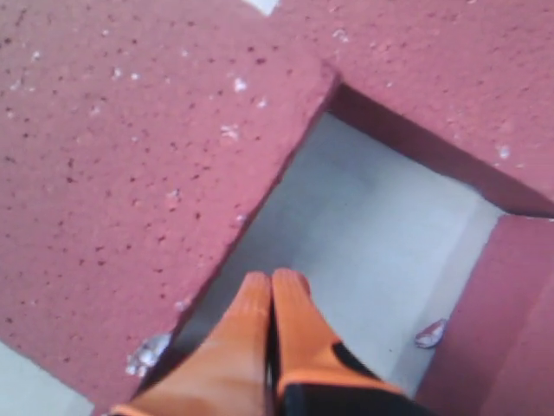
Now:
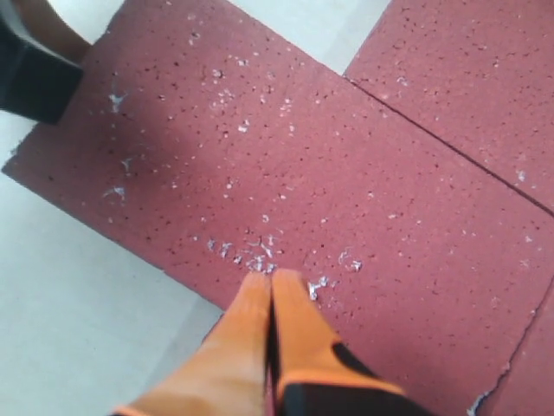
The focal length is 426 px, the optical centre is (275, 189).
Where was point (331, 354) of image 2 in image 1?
on the gripper
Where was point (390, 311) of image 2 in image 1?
hidden
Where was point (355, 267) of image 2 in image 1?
hidden
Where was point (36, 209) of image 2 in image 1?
out of view
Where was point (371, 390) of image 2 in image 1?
on the gripper
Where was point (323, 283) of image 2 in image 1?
hidden
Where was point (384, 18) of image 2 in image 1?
out of view
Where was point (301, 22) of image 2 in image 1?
out of view
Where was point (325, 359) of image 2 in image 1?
on the gripper
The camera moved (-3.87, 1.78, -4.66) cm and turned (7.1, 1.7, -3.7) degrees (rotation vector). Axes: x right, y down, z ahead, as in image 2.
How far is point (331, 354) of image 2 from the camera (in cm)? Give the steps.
Same point in image 1: it moves with the camera, so can't triangulate
Depth by eye ≈ 7.7 cm
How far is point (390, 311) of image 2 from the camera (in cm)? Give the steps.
Same point in image 1: hidden, so can't triangulate
Depth by eye ≈ 18.8 cm
